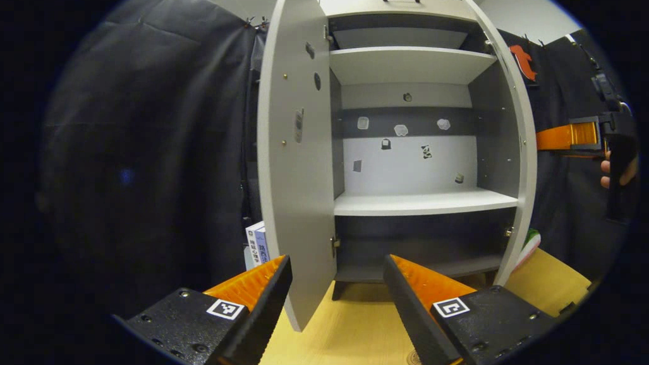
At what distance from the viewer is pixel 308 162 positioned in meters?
0.29

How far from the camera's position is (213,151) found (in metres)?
0.66

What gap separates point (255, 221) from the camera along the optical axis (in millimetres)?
823

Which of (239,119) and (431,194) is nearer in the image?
(431,194)

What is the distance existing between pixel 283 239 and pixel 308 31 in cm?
38.7

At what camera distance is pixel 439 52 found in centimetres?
35.3

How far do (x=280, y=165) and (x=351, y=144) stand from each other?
1.646ft

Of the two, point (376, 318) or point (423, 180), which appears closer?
point (376, 318)

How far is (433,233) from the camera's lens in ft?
2.07

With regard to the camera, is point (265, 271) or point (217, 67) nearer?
point (265, 271)

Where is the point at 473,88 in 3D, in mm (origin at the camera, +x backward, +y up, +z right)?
(-493, 368, 521)

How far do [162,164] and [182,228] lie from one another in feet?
0.82

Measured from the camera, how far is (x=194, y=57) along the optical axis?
18.32 inches

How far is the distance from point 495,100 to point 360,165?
51.3 cm

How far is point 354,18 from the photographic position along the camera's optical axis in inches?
15.48

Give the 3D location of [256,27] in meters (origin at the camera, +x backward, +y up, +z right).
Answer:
(-0.723, 0.927, -0.389)

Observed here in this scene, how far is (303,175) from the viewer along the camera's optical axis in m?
0.27

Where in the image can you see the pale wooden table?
(350,332)
